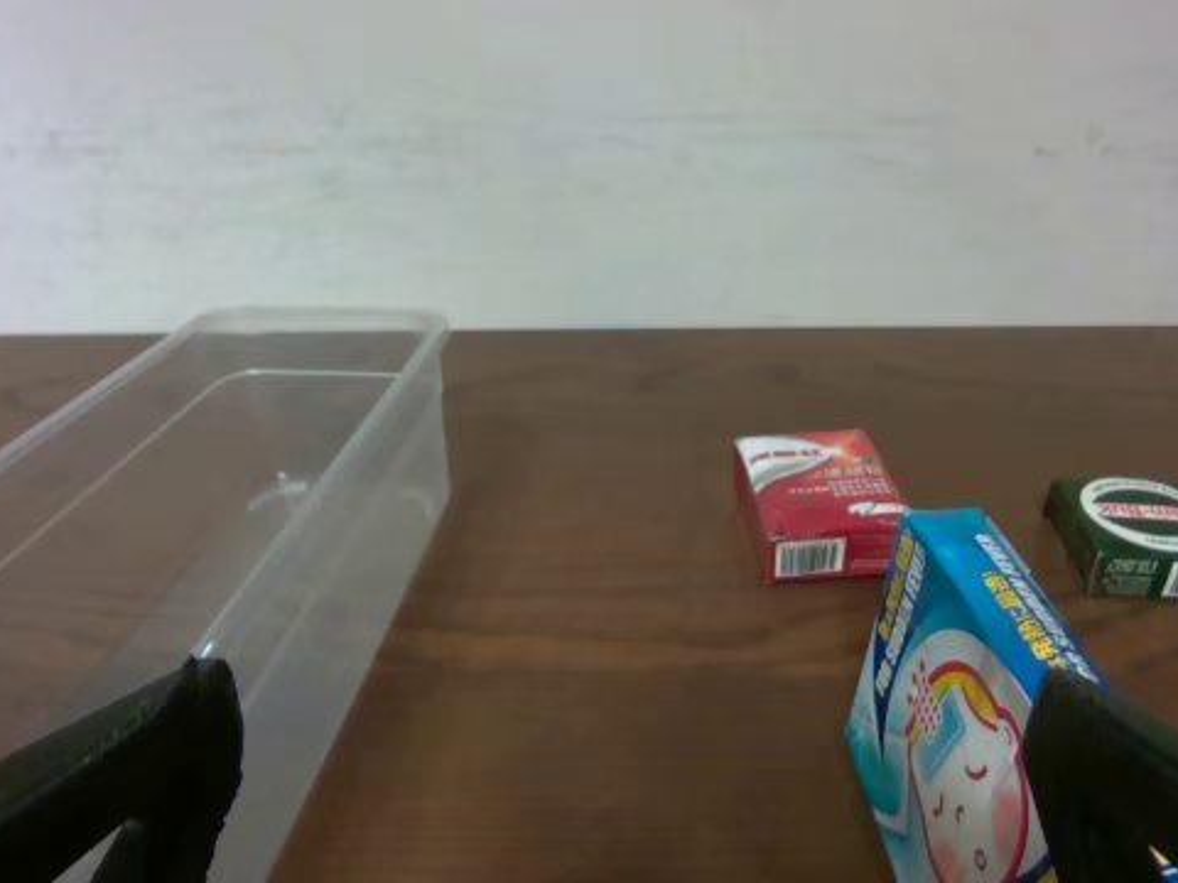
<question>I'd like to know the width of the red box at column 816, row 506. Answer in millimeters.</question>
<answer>69 mm.</answer>
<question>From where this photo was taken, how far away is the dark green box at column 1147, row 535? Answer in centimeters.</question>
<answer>34.4 cm.</answer>
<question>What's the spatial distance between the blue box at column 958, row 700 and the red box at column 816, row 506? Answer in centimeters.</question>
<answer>15.5 cm.</answer>
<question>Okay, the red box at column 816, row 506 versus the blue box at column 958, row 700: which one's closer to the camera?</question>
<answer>The blue box.</answer>
